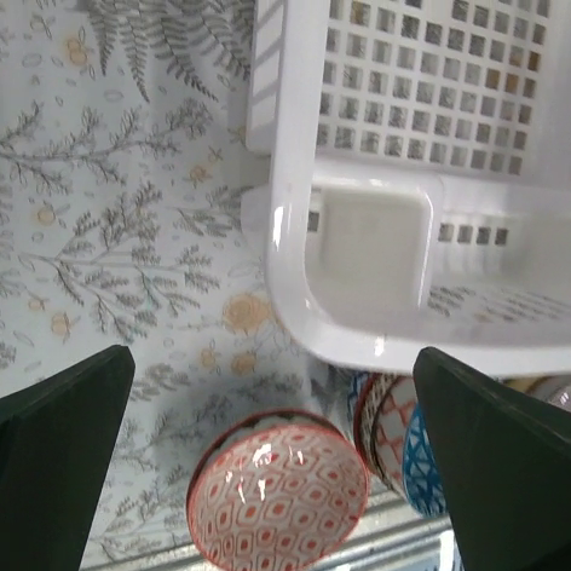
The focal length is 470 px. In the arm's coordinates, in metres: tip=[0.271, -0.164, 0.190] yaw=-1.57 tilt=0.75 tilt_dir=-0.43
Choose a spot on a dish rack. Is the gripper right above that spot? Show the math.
Dish rack: pixel (465, 202)
Where the gripper would land: (177, 272)
Error right in the image ~ 0.201 m
Error up in the image ~ 0.047 m
Image right, in the arm's axes = (cos(yaw), sin(yaw)) = (cos(-1.57), sin(-1.57)) = (0.001, -1.000)
Image up, in the arm's axes = (-sin(yaw), cos(yaw)) = (1.000, 0.001)
Move = error right * image right + error up * image up = 0.201 * (0.001, -1.000) + 0.047 * (1.000, 0.001) = (0.047, -0.201) m
New position = tip + move = (0.271, -0.164) + (0.047, -0.201) = (0.318, -0.365) m
Distance to move = sqrt(0.047**2 + (-0.201)**2) = 0.206 m
Lined up (within 0.02 m)? 0.206 >= 0.02, so no
